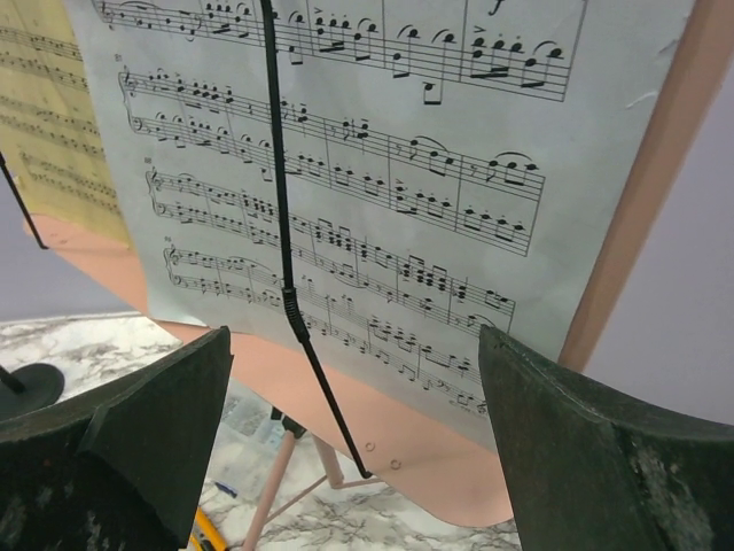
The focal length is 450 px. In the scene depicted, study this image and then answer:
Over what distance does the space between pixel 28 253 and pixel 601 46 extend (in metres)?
0.921

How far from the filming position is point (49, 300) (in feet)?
2.760

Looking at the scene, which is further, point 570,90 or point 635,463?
point 570,90

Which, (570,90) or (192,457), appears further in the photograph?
(192,457)

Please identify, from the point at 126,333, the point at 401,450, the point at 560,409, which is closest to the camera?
the point at 560,409

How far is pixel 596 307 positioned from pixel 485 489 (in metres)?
0.099

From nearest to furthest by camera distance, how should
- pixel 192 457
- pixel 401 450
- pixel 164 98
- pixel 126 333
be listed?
pixel 192 457, pixel 164 98, pixel 401 450, pixel 126 333

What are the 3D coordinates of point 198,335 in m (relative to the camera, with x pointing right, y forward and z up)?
(-0.093, 0.243, -0.031)

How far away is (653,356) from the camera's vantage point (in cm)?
41.8

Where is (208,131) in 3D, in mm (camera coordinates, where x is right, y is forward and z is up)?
(-62, 170, 56)

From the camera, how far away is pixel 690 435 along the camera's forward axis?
0.057 meters

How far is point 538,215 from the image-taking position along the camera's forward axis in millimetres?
111

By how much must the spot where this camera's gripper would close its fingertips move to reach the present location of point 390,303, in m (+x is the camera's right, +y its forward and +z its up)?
(0.013, 0.018, 0.010)

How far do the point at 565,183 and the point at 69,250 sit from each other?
1.049 ft

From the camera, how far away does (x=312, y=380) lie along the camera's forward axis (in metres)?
0.219

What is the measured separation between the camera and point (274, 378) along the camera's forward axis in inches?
8.72

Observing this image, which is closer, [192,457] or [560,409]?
[560,409]

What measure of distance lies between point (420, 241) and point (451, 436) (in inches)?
3.86

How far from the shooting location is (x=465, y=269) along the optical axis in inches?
5.33

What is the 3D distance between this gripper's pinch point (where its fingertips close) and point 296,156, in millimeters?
63

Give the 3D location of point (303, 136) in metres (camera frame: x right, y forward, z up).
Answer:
(-0.021, 0.143, 0.046)

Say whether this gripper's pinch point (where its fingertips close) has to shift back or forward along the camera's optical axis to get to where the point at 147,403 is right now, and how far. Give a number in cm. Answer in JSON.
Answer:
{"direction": "back", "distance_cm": 5.4}

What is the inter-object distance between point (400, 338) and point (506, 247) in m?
0.068

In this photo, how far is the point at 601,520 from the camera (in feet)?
0.231

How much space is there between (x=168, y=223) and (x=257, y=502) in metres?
0.523

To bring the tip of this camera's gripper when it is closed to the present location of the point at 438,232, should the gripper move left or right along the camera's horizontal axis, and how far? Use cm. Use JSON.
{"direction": "right", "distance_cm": 2.6}

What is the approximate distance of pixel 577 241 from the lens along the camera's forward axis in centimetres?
10.9
